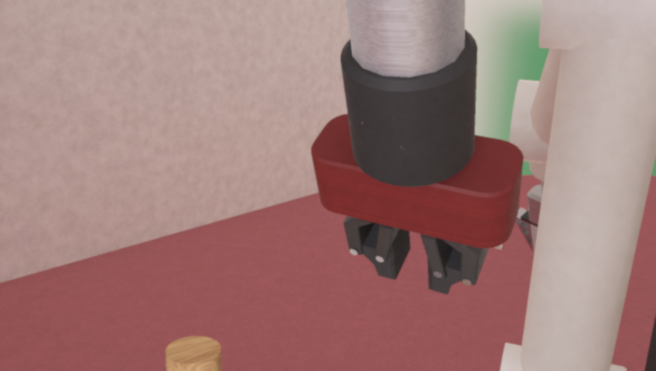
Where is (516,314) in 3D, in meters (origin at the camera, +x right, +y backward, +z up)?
(0.899, -3.134, -0.615)

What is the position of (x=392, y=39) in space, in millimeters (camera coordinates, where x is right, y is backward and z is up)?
(23, -239, 53)

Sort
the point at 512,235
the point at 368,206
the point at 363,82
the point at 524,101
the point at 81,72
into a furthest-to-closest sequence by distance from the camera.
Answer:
the point at 512,235 > the point at 81,72 > the point at 524,101 > the point at 368,206 > the point at 363,82

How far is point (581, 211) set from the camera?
523 millimetres

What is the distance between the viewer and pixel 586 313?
559 millimetres

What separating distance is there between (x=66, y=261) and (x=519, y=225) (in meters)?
2.985

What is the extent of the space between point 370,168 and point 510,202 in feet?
0.204

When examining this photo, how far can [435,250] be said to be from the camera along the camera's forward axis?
1.054ft

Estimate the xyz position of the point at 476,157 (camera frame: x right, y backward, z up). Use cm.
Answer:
(6.7, -29.3, 1.3)

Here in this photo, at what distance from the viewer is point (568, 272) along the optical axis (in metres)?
0.550

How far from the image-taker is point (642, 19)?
442mm

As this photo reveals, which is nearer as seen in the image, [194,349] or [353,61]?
[353,61]

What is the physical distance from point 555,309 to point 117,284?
2996 millimetres

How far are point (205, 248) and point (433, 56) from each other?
142.87 inches

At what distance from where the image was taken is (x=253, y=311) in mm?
3051

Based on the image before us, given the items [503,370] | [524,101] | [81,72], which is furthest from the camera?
[81,72]

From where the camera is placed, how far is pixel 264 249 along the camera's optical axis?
3.798 metres

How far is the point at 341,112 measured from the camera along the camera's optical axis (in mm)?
4957

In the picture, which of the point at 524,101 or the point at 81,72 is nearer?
the point at 524,101

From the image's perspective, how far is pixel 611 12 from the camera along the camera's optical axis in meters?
0.445

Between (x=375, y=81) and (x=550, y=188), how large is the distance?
0.338 metres
